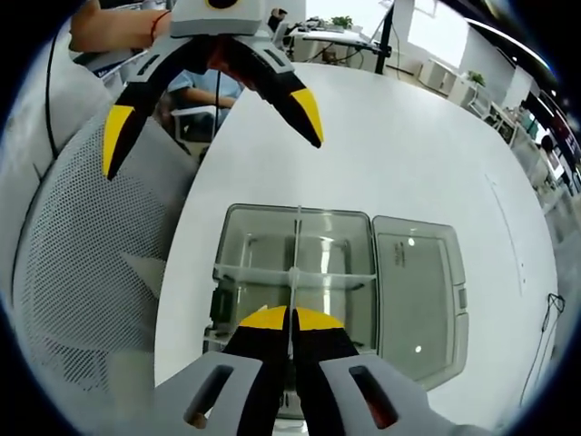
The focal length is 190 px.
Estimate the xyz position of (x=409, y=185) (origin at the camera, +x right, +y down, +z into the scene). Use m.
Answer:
(0.162, -0.050, 0.224)

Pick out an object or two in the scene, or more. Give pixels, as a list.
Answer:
- thin clear divider [297, 238]

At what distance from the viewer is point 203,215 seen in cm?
20.0

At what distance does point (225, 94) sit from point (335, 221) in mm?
965

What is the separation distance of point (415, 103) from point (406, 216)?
426mm

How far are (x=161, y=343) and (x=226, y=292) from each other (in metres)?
0.104

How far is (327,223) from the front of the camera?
0.161 meters

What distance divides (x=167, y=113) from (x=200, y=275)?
996mm

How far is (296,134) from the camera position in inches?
10.52

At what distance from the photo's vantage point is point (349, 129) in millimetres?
279

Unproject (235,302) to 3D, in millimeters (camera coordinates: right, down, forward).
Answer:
(-49, 71, 155)

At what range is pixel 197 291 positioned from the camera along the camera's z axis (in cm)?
16.0

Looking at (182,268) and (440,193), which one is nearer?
(182,268)

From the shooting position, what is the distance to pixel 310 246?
0.597 ft

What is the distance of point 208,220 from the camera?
0.197 m

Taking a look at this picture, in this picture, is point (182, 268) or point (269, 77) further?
point (182, 268)

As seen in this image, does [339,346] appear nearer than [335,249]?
Yes

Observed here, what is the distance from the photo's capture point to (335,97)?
33.8 cm
